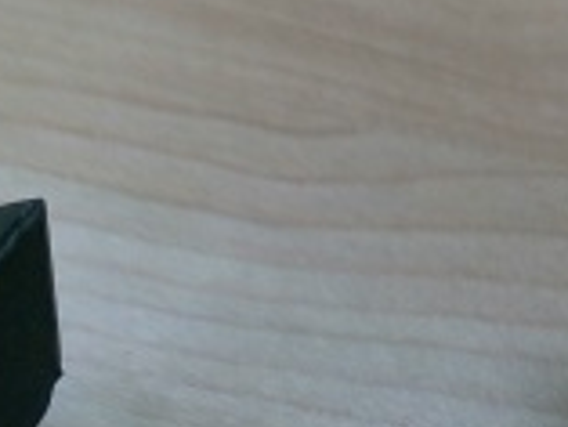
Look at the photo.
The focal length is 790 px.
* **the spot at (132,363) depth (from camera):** 12.3 centimeters.
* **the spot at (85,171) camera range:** 14.0 centimeters.
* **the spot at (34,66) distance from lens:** 15.2 centimeters.
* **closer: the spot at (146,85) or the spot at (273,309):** The spot at (273,309).
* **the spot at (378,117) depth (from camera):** 14.2 centimeters.
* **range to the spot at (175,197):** 13.6 centimeters.
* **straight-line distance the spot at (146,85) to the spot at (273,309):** 5.1 centimeters.
